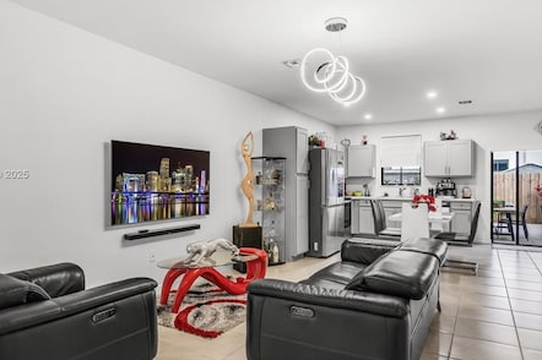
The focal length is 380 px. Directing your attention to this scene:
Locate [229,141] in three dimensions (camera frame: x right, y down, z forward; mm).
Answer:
(-604, -567, 5529)

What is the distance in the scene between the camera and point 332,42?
12.7ft

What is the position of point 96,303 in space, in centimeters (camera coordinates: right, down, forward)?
(-97, 68, 209)

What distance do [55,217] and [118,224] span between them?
2.09 feet

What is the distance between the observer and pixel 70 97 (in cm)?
342

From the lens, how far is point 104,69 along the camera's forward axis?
3728 millimetres

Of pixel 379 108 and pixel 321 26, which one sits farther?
pixel 379 108

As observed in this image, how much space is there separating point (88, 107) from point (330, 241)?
4.65m

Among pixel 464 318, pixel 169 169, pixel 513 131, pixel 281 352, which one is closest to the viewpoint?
pixel 281 352

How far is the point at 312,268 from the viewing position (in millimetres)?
5739

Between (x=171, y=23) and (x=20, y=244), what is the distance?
2264 mm

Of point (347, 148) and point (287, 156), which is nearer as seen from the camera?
point (287, 156)

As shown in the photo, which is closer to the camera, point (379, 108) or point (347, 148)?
point (379, 108)

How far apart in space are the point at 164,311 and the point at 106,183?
1.41 meters

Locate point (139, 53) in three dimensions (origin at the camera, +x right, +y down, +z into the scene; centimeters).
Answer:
(-144, -139, 410)

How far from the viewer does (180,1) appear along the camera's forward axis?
3.00 meters

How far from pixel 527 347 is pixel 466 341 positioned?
1.43ft

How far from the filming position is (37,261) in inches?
124

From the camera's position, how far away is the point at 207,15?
3.23 meters

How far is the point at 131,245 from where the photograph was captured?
4020 mm

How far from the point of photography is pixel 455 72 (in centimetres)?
496

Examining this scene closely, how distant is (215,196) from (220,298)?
1510 mm

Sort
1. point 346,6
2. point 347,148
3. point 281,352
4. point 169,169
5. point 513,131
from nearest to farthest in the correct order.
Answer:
point 281,352
point 346,6
point 169,169
point 513,131
point 347,148
